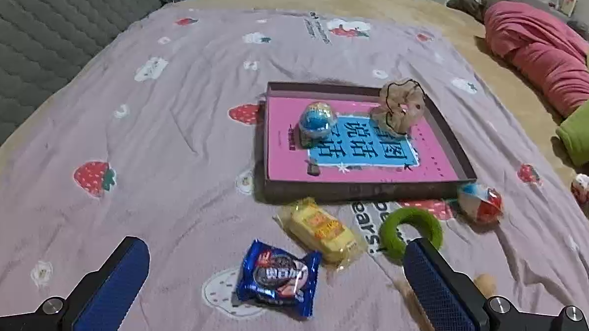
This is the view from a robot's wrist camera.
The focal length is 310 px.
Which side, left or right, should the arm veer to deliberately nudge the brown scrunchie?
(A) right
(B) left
(A)
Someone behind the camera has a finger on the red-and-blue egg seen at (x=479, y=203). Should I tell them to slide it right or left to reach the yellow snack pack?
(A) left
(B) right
(A)
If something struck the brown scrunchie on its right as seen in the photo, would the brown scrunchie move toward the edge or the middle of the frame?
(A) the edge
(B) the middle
(B)
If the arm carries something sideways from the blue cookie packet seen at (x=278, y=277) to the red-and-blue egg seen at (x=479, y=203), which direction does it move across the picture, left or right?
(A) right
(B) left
(A)
